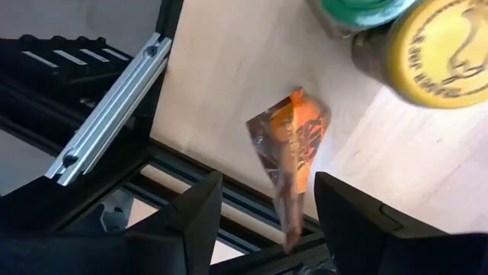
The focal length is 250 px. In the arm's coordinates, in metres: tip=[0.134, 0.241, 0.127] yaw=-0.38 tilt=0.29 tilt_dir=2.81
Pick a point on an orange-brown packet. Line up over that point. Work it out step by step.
Orange-brown packet: at (293, 145)
Going straight down, the gripper lands at: (273, 166)
Offset right in the picture ≈ 0.007 m
Offset up in the picture ≈ 0.008 m
Picture right, in the arm's axes = (cos(yaw), sin(yaw)) = (cos(-0.38), sin(-0.38)) = (0.929, -0.371)
Picture up, in the arm's axes = (-sin(yaw), cos(yaw)) = (0.371, 0.929)
Move = offset right * picture right + offset up * picture up = 0.007 * (0.929, -0.371) + 0.008 * (0.371, 0.929) = (0.009, 0.005) m
Goal = tip + move = (0.134, 0.241) + (0.009, 0.005) = (0.143, 0.246) m
Distance to move = sqrt(0.009^2 + 0.005^2) = 0.010 m
Lined up already (within 0.02 m)? 0.010 < 0.02, so yes
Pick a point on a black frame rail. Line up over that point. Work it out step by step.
Black frame rail: at (162, 85)
Going straight down, the gripper lands at: (273, 166)
Offset right in the picture ≈ -0.134 m
Offset up in the picture ≈ 0.017 m
Picture right, in the arm's axes = (cos(yaw), sin(yaw)) = (cos(-0.38), sin(-0.38)) = (0.929, -0.371)
Picture up, in the arm's axes = (-sin(yaw), cos(yaw)) = (0.371, 0.929)
Move = offset right * picture right + offset up * picture up = -0.134 * (0.929, -0.371) + 0.017 * (0.371, 0.929) = (-0.118, 0.066) m
Goal = tip + move = (0.134, 0.241) + (-0.118, 0.066) = (0.016, 0.307) m
Distance to move = sqrt((-0.118)^2 + 0.066^2) = 0.135 m
Lined up already (within 0.02 m)? 0.135 >= 0.02, so no
